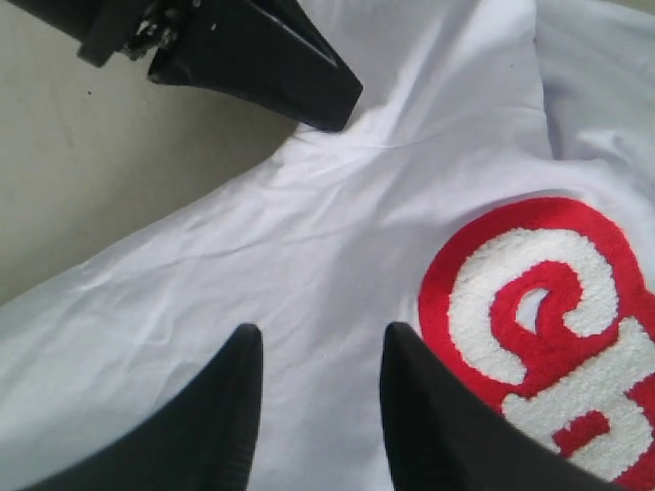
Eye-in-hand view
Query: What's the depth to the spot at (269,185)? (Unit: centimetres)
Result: 21.7 centimetres
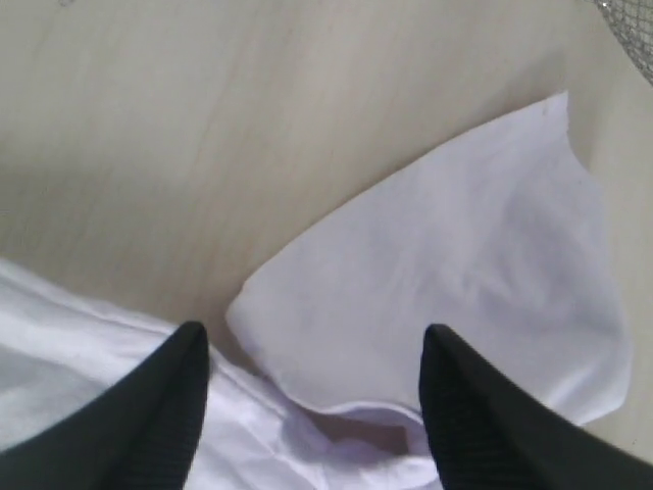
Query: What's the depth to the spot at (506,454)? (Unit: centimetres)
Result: 7.0 centimetres
